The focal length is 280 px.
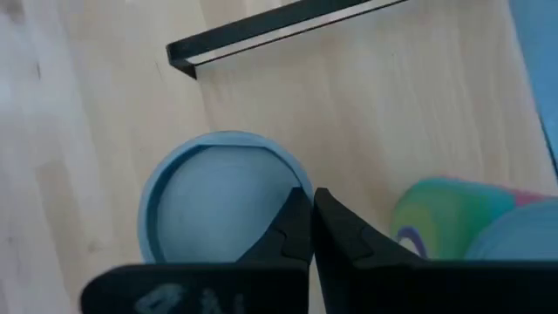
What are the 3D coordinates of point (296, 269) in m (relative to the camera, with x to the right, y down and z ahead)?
(0.002, 0.014, 0.034)

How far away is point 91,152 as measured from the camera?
355 mm

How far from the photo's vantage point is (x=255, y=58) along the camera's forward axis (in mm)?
171

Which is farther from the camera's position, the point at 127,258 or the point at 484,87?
the point at 127,258

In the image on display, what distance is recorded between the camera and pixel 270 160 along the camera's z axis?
10.9cm

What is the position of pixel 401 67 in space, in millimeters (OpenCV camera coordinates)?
(70, -50, 159)

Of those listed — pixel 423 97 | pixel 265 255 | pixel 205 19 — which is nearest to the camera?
pixel 265 255

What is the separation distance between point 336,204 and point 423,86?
0.109 m

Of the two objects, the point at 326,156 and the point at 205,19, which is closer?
the point at 326,156

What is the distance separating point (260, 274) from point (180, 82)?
33.7 cm

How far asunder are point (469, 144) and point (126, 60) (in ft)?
1.194

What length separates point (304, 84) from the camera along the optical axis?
168 millimetres

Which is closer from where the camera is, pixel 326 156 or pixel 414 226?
pixel 414 226

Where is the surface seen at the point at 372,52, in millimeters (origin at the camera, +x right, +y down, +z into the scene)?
(55, -59, 161)

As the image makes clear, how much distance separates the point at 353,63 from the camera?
0.535ft

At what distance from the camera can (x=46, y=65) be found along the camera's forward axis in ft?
1.180

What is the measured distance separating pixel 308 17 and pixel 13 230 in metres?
0.470

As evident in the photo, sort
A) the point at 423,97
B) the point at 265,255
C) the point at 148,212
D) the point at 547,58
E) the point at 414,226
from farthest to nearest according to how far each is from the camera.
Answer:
the point at 547,58, the point at 423,97, the point at 414,226, the point at 148,212, the point at 265,255

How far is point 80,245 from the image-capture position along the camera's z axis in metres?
0.363

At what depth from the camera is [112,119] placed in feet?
1.146

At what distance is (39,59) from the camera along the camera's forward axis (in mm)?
361

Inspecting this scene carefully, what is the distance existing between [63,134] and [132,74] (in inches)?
4.87

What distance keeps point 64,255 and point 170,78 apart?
0.886 ft
